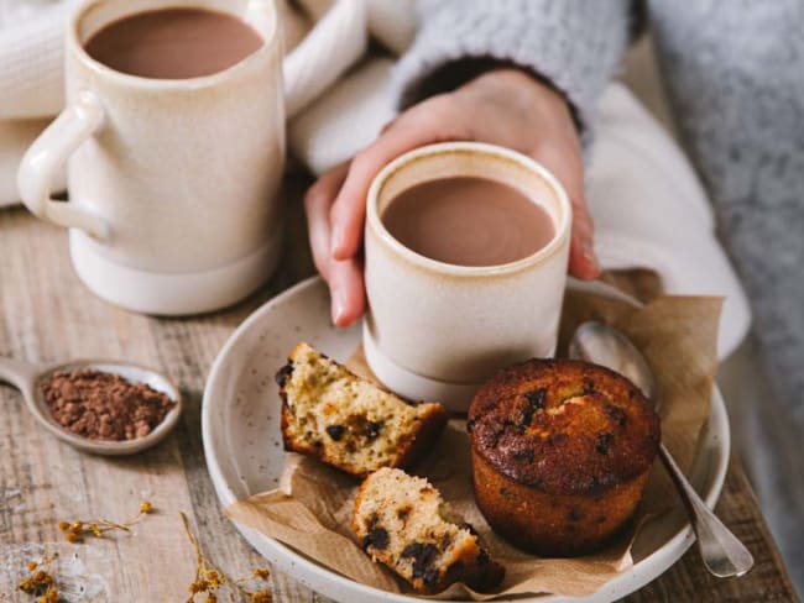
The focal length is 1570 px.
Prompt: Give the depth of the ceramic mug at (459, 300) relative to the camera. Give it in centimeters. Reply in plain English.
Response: Looking through the camera, the ceramic mug at (459, 300) is about 59.3 centimeters away.

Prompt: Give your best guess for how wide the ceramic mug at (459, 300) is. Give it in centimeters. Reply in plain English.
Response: The physical width of the ceramic mug at (459, 300) comes out to 7.7 centimeters.

